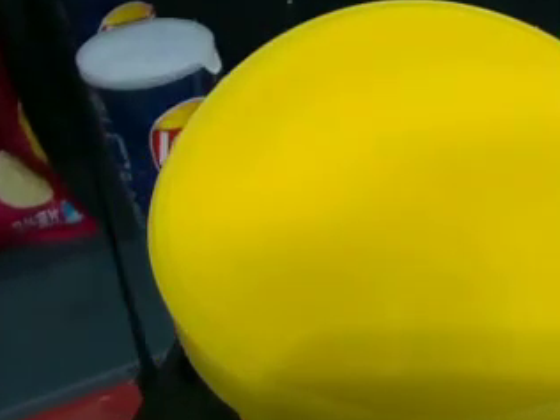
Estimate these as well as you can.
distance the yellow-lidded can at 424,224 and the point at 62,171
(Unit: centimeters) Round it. 54 centimetres
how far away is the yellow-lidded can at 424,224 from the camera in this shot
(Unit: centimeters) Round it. 6 centimetres
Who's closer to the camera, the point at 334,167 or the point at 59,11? The point at 334,167
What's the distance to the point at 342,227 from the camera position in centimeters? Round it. 7 centimetres
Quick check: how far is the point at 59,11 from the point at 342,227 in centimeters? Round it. 42 centimetres
